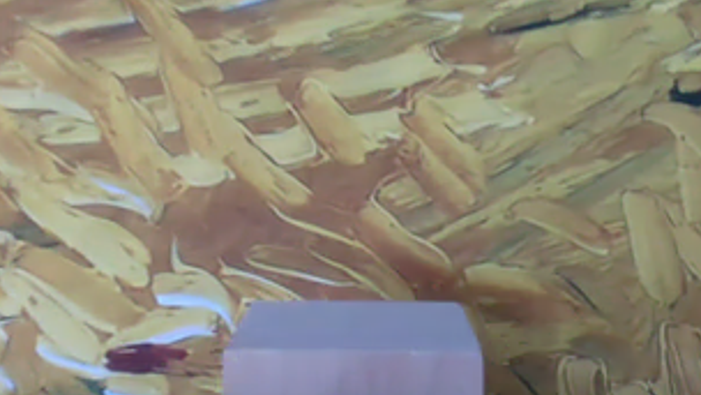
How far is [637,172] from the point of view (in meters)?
0.339

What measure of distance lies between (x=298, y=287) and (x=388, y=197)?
41 millimetres

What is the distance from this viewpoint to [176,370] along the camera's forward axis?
33.7 cm

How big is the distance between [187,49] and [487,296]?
125 millimetres

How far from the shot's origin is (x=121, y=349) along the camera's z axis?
1.102 feet

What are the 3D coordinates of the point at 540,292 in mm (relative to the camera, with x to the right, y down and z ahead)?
(62, 31, 340)

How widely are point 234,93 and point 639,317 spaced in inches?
5.93

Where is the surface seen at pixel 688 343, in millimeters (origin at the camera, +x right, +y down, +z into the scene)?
(111, 47, 343)

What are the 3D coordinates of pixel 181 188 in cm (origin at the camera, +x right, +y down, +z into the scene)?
(-5.4, -0.3, 33.4)

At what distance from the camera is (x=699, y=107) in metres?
0.338

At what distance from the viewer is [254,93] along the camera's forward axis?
1.092 feet

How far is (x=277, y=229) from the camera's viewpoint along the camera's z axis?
33.6 centimetres

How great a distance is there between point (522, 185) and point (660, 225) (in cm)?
4.7

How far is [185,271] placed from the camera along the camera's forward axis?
33.5 centimetres

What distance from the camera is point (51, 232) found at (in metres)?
0.333

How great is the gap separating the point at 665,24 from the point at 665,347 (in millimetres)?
105

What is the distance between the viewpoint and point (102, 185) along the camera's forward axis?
1.092 feet

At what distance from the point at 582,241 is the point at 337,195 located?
0.266ft
